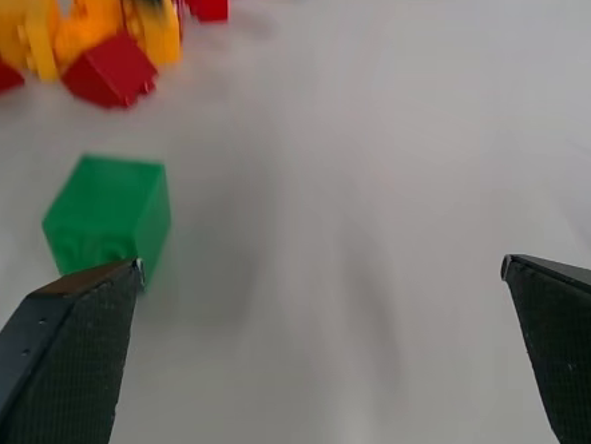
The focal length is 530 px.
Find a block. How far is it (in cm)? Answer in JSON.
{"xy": [114, 71], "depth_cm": 25.1}
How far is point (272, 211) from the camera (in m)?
0.227
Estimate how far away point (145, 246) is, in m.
0.182
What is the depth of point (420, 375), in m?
0.177
